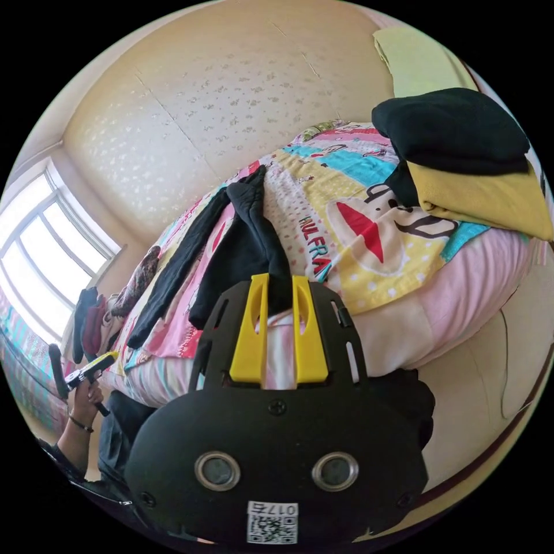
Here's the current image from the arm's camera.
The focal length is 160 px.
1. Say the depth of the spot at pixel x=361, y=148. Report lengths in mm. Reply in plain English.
The spot at pixel x=361, y=148 lies at roughly 388 mm from the camera.
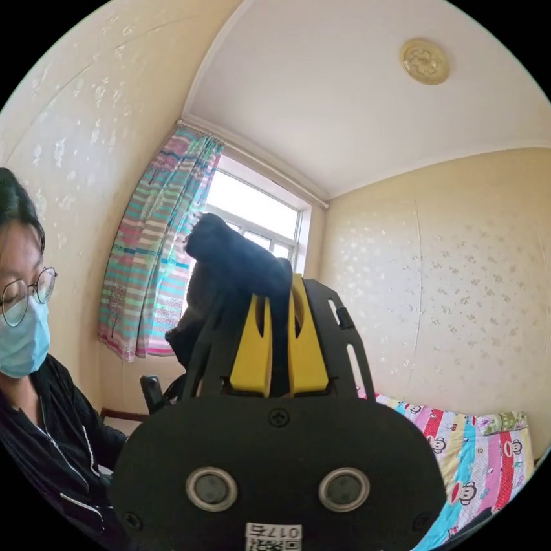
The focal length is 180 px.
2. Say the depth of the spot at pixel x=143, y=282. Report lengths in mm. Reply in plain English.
The spot at pixel x=143, y=282 lies at roughly 1117 mm from the camera.
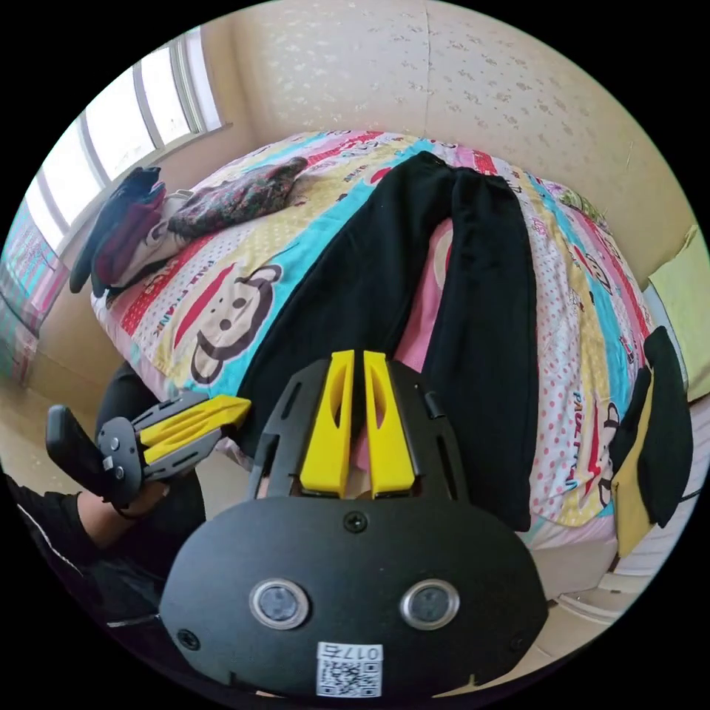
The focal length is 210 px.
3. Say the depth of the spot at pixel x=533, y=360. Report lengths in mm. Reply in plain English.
The spot at pixel x=533, y=360 lies at roughly 208 mm from the camera.
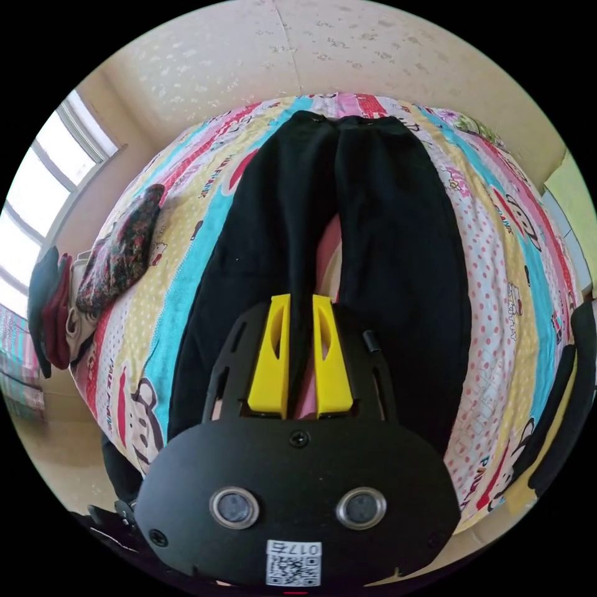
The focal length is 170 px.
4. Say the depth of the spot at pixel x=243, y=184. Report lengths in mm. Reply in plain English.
The spot at pixel x=243, y=184 lies at roughly 270 mm from the camera.
